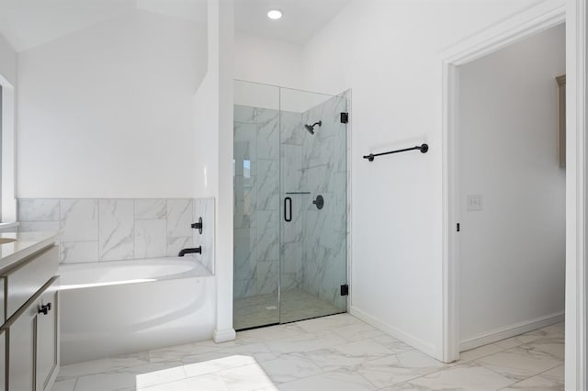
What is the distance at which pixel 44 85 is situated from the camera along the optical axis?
2.97 m

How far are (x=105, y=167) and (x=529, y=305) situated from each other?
3896mm

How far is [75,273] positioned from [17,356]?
1.87m

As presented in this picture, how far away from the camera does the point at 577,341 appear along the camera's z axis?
153cm

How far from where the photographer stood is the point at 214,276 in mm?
2613

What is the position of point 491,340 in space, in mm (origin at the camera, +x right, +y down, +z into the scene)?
(1475, 1083, 2535)

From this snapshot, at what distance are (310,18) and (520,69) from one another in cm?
201

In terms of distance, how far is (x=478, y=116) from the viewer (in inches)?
97.7

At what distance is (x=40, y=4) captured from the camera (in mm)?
2584

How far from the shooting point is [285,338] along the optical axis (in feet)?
8.66

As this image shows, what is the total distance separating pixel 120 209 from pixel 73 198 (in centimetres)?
39

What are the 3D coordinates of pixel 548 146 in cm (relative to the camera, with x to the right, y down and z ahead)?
(218, -42, 290)

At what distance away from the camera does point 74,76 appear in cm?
308

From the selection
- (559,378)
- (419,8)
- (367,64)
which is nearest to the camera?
(559,378)

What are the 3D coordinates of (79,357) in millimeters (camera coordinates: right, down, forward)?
(-1403, 1060, 2215)

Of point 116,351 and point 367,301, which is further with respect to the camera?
point 367,301

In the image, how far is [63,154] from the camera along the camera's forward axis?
3041 millimetres

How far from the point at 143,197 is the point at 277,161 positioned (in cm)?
138

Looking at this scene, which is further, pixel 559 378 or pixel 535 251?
pixel 535 251

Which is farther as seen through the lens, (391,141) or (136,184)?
(136,184)

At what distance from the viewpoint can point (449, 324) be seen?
2.24 m

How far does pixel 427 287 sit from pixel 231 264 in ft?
4.77

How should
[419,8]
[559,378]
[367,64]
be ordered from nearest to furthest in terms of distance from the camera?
[559,378] → [419,8] → [367,64]
